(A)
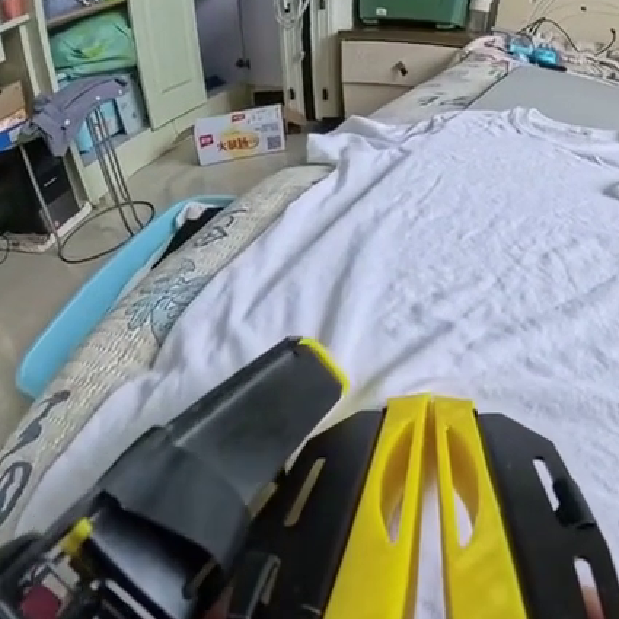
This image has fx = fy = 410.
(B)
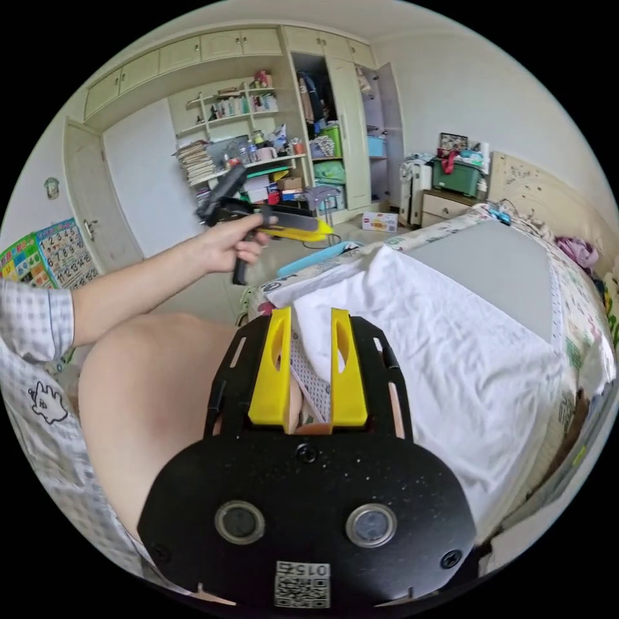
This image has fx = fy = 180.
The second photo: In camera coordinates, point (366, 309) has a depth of 13 in.
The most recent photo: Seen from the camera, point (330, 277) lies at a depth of 17 in.
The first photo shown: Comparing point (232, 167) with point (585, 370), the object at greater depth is point (232, 167).
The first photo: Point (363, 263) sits 11 in from the camera.
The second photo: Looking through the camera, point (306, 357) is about 11 in away.
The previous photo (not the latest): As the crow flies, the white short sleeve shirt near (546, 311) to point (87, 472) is 10 in.
